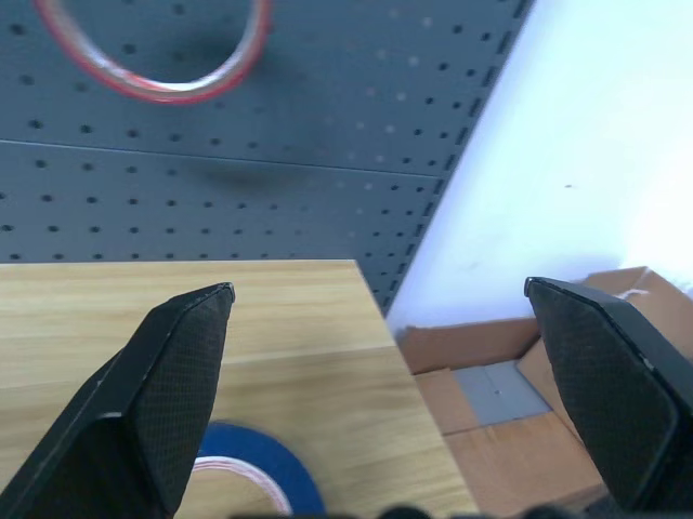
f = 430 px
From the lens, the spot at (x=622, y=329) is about 7.2 centimeters away.
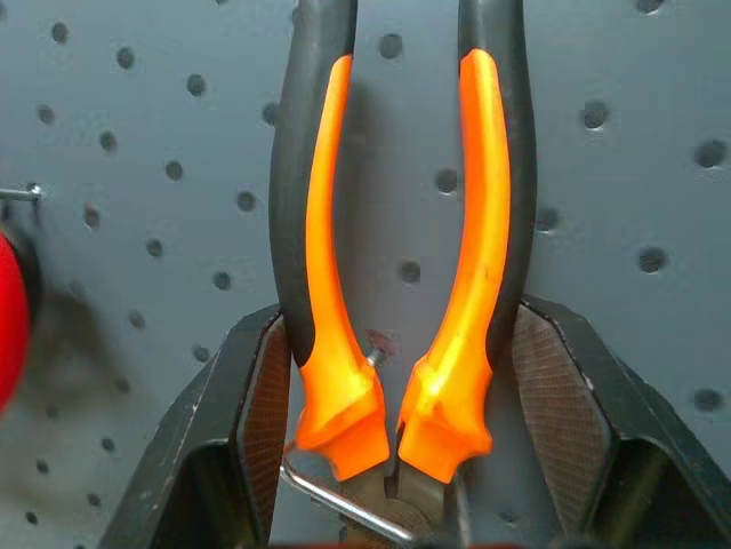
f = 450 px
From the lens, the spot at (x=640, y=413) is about 6.4 centimeters away.
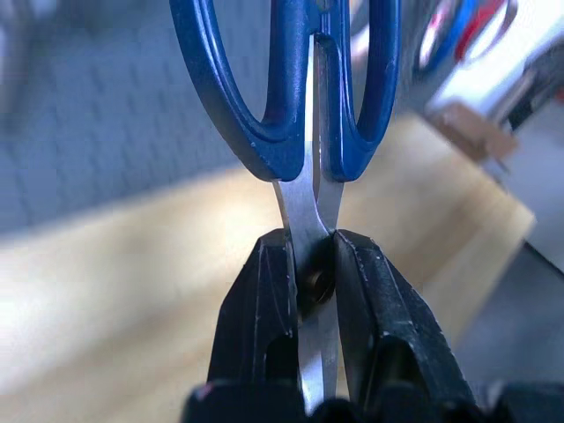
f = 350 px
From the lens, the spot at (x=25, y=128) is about 21.4 centimeters away.
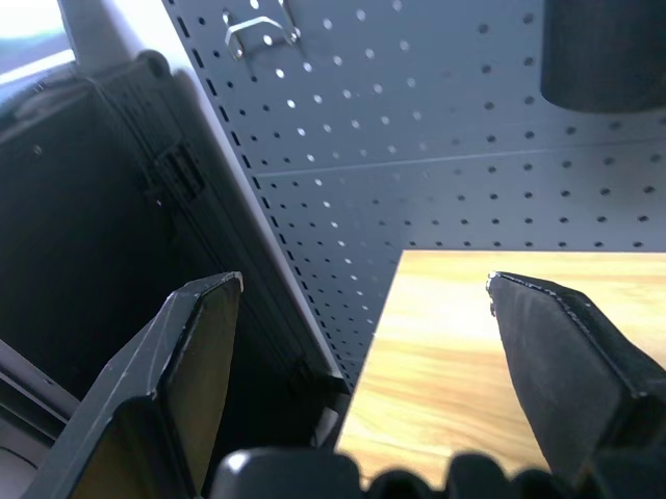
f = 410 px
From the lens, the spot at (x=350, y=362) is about 66.9 centimeters away.
